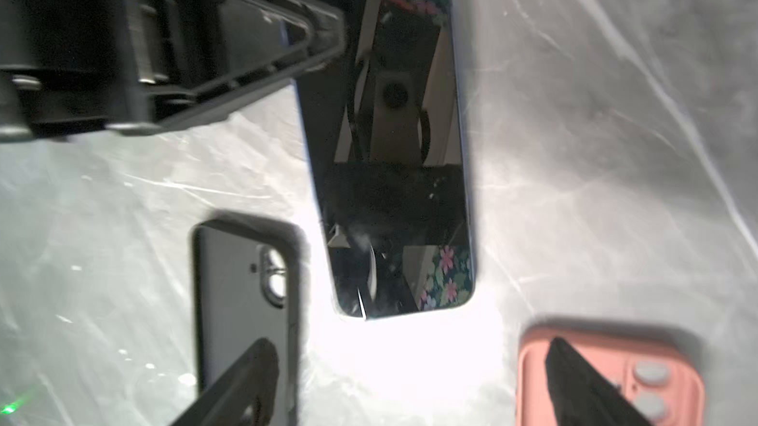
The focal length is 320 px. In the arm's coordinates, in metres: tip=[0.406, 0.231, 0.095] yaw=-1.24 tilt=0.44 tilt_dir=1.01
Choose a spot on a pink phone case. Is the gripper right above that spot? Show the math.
Pink phone case: pixel (651, 373)
Spot straight below the gripper: (443, 258)
Gap right in the image ≈ 0.097 m
Gap up in the image ≈ -0.046 m
Image right, in the arm's axes = (cos(yaw), sin(yaw)) = (cos(-1.24), sin(-1.24)) = (0.325, -0.946)
Image up, in the arm's axes = (-sin(yaw), cos(yaw)) = (0.946, 0.325)
Move = gap right × image right + gap up × image up = 0.097 × (0.325, -0.946) + (-0.046) × (0.946, 0.325) = (-0.012, -0.107) m
Target = tip + move = (0.406, 0.231) + (-0.012, -0.107) = (0.394, 0.124) m
Length of the move = √((-0.012)² + (-0.107)²) = 0.108 m
Lined up (within 0.02 m)? 0.108 ≥ 0.02, so no
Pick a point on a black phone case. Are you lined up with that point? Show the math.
Black phone case: pixel (243, 315)
Spot straight below the gripper: (443, 258)
Gap right in the image ≈ -0.134 m
Gap up in the image ≈ -0.054 m
Image right, in the arm's axes = (cos(yaw), sin(yaw)) = (cos(-1.24), sin(-1.24)) = (0.325, -0.946)
Image up, in the arm's axes = (-sin(yaw), cos(yaw)) = (0.946, 0.325)
Move = gap right × image right + gap up × image up = -0.134 × (0.325, -0.946) + (-0.054) × (0.946, 0.325) = (-0.095, 0.109) m
Target = tip + move = (0.406, 0.231) + (-0.095, 0.109) = (0.311, 0.340) m
Length of the move = √((-0.095)² + 0.109²) = 0.145 m
Lined up (within 0.02 m)? 0.145 ≥ 0.02, so no
